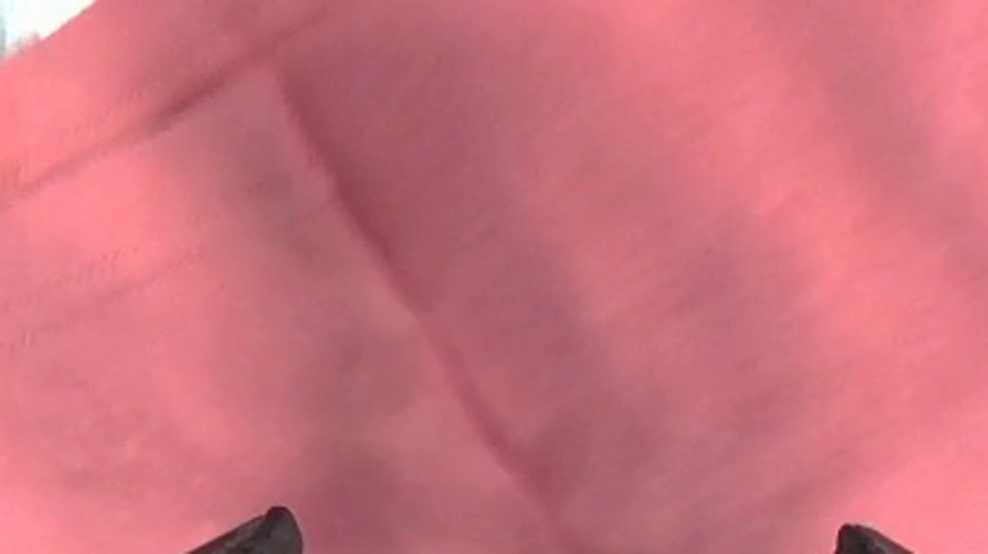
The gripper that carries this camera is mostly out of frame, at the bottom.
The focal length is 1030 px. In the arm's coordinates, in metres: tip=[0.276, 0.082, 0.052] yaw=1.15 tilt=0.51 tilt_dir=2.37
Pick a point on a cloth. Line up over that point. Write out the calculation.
Cloth: at (592, 192)
Going straight down, the gripper lands at: (529, 424)
Error right in the picture ≈ 0.012 m
Error up in the picture ≈ 0.042 m
Picture right, in the arm's axes = (cos(yaw), sin(yaw)) = (cos(1.15), sin(1.15)) = (0.408, 0.913)
Picture up, in the arm's axes = (-sin(yaw), cos(yaw)) = (-0.913, 0.408)
Move = error right · picture right + error up · picture up = 0.012 · (0.408, 0.913) + 0.042 · (-0.913, 0.408) = (-0.033, 0.028) m
New position = tip + move = (0.276, 0.082) + (-0.033, 0.028) = (0.243, 0.110) m
Distance to move = √((-0.033)² + 0.028²) = 0.043 m
Lined up before the move (within 0.02 m)? 0.043 ≥ 0.02, so no
